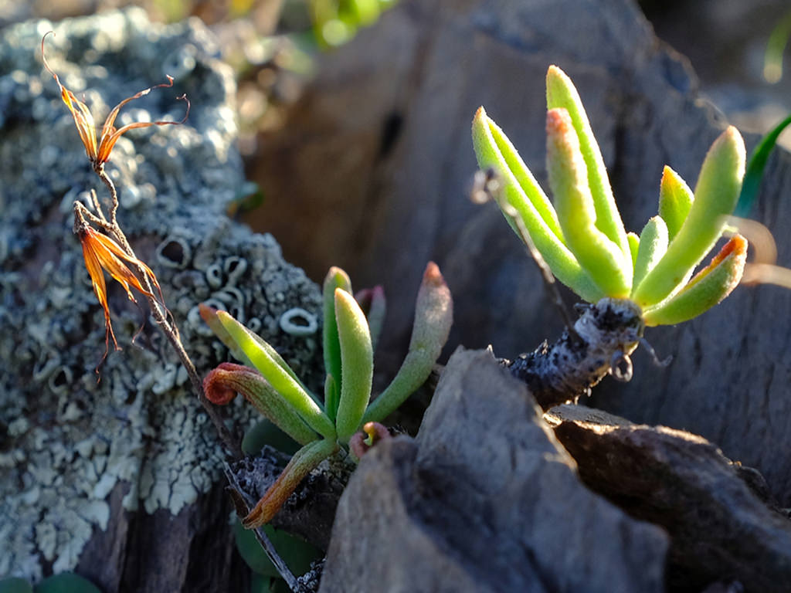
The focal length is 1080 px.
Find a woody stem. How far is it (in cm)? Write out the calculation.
Pixel: (167, 323)
Opposite edges: (93, 169), (235, 459)
Apparent size = sqrt((235 - 93)^2 + (459 - 169)^2) = 323 px
Physical size: about 4.7 cm
Depth = focal length * physical size / apparent size = 1080 * 4.7 / 323 = 15.7 cm
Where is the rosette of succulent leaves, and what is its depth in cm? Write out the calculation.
Pixel: (607, 245)
Opposite edges: (548, 70), (629, 376)
Apparent size = sqrt((629 - 548)^2 + (376 - 70)^2) = 317 px
Physical size: about 4.2 cm
Depth = focal length * physical size / apparent size = 1080 * 4.2 / 317 = 14.3 cm
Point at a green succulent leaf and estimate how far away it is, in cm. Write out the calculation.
Pixel: (529, 205)
Opposite edges: (475, 113), (589, 301)
Apparent size = sqrt((589 - 475)^2 + (301 - 113)^2) = 220 px
Physical size: about 3.0 cm
Depth = focal length * physical size / apparent size = 1080 * 3.0 / 220 = 14.7 cm
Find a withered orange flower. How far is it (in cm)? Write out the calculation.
Pixel: (109, 127)
Opposite edges: (63, 102), (185, 121)
Apparent size = sqrt((185 - 63)^2 + (121 - 102)^2) = 123 px
Physical size: about 1.7 cm
Depth = focal length * physical size / apparent size = 1080 * 1.7 / 123 = 14.9 cm
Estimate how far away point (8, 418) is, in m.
0.186
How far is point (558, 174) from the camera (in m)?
0.131
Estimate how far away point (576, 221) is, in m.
0.134
